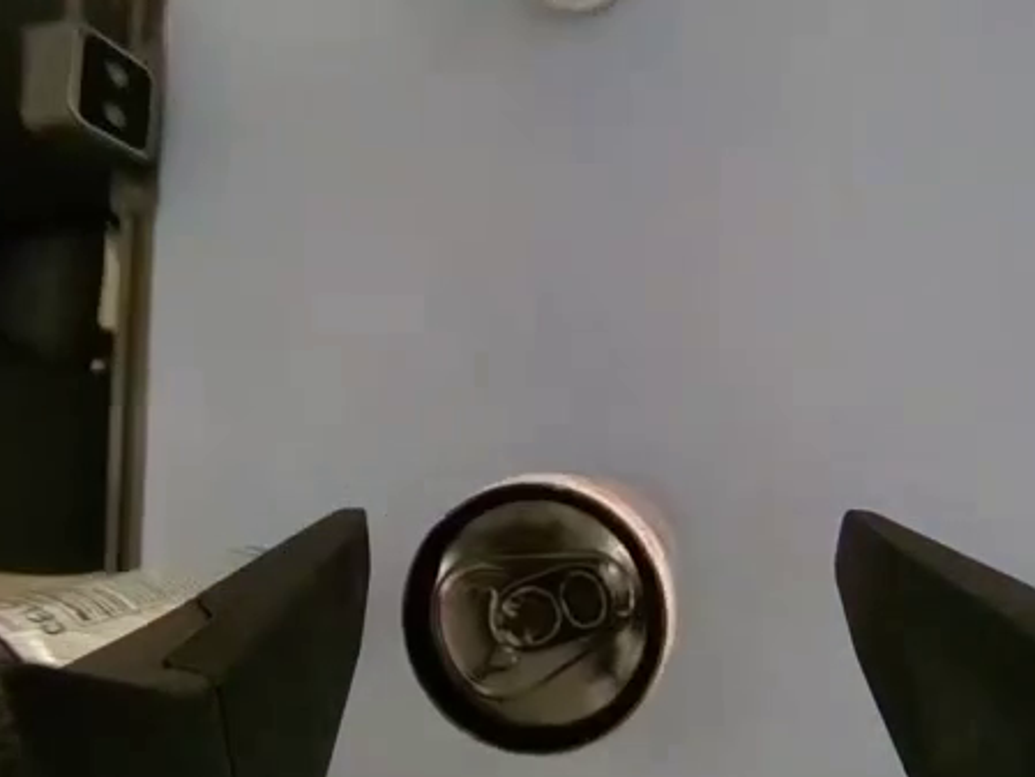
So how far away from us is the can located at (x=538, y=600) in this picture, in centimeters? 16 centimeters
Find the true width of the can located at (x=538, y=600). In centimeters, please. 6 centimeters
